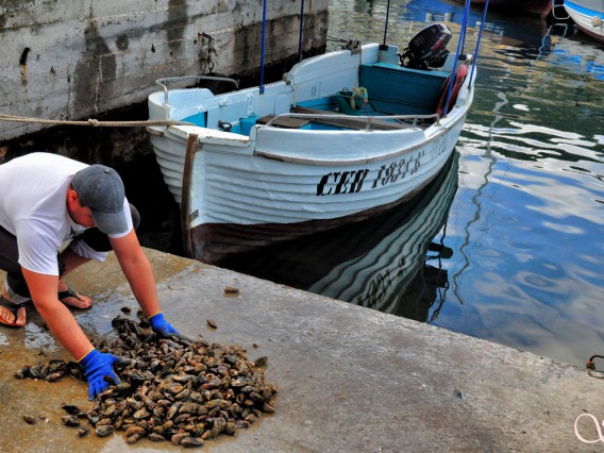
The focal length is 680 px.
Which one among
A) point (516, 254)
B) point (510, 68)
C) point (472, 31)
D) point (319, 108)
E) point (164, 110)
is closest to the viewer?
point (164, 110)

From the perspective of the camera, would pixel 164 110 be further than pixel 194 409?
Yes

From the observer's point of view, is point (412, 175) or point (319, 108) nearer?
point (412, 175)

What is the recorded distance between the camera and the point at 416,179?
881cm

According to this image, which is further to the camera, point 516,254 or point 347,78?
point 347,78

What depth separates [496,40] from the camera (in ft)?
77.3

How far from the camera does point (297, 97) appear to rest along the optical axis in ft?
31.0

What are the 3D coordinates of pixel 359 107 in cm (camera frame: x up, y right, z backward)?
(182, 89, -1046)

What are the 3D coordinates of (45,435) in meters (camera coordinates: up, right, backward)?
(-0.92, -1.14, -2.99)

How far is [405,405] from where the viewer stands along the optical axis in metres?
3.46

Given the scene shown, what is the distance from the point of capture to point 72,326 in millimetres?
3201

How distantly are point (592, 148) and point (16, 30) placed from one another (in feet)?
32.4

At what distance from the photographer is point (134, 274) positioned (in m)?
3.59

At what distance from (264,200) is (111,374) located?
12.6ft

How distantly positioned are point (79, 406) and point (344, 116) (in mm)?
5096

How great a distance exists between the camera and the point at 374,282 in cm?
757

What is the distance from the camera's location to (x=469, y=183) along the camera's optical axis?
413 inches

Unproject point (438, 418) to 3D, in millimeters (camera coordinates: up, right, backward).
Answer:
(-952, 678, -3386)

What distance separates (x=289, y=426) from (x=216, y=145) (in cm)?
363

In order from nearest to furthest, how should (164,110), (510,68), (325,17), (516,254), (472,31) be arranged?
(164,110) < (516,254) < (325,17) < (510,68) < (472,31)

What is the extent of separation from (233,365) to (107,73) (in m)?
5.59

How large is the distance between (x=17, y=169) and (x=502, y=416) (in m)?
2.75

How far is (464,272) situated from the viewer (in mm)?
7786
